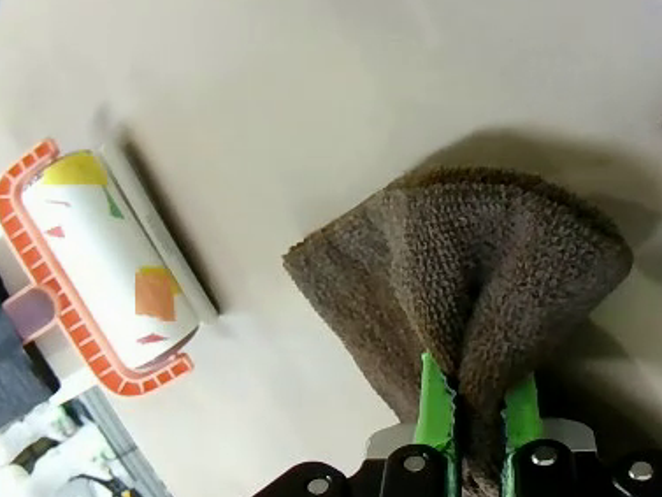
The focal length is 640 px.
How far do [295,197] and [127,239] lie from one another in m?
0.10

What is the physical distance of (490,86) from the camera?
0.482 ft

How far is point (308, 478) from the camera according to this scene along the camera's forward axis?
9.8cm

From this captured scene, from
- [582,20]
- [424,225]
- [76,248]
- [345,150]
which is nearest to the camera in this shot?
[582,20]

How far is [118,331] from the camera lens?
0.909ft

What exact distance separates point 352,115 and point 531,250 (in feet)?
0.27

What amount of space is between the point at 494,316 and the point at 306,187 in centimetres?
11.0

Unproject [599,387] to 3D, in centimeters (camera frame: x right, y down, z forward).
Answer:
(7.5, 4.0, 16.7)

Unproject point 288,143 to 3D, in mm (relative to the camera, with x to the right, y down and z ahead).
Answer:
(-15, -36, 216)

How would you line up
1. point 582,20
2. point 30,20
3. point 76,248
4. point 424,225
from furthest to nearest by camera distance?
point 30,20 → point 76,248 → point 424,225 → point 582,20

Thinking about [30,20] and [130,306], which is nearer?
[130,306]

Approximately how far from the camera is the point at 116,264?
27.4 centimetres

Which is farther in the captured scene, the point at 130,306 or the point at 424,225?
the point at 130,306

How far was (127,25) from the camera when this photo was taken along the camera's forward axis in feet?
0.86

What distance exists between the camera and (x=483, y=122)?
0.504 feet

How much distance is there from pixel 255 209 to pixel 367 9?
111mm

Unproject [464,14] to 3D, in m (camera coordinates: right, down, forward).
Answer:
(0.031, -0.055, 0.142)

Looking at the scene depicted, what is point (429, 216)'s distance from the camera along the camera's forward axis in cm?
14.3

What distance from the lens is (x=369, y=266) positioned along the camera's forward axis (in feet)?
0.59

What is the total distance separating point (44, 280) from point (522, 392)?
231mm

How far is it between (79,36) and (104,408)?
1.80 metres

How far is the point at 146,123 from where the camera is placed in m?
0.29

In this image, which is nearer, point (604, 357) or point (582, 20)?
point (582, 20)
